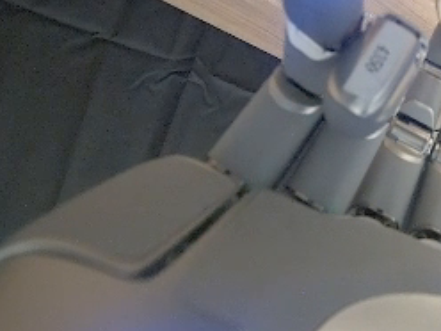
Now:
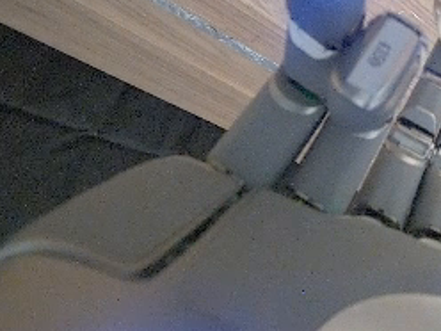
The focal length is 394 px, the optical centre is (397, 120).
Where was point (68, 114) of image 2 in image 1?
[78, 16]
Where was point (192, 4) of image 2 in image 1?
out of view
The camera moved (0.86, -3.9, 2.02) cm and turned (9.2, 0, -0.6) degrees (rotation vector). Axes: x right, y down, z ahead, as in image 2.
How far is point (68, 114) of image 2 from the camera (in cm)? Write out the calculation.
Same point in image 1: (78, 16)
Lens distortion: small, but non-square pixels can throw off triangulation
Estimated depth ≈ 51.3 cm
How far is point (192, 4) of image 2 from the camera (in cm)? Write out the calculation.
Same point in image 1: out of view, so can't triangulate
Estimated depth ≈ 35.0 cm
